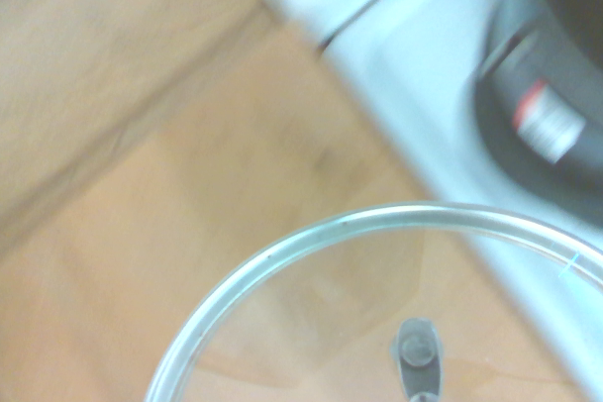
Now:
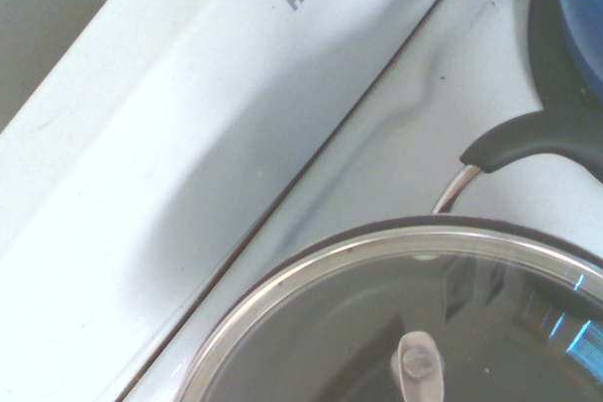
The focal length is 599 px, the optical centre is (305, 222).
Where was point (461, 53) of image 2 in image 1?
out of view
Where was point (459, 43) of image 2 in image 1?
out of view
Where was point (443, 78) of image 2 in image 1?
out of view
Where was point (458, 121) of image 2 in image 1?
out of view
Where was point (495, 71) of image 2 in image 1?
out of view
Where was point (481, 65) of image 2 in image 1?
out of view
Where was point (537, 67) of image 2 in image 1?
out of view
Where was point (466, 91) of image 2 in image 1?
out of view
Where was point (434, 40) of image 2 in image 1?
out of view
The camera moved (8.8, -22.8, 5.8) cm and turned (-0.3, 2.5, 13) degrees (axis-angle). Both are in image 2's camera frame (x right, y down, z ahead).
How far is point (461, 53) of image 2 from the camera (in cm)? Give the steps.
Same point in image 1: out of view, so can't triangulate
Estimated depth ≈ 30.6 cm
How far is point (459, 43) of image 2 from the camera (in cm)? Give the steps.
Same point in image 1: out of view, so can't triangulate
Estimated depth ≈ 30.6 cm
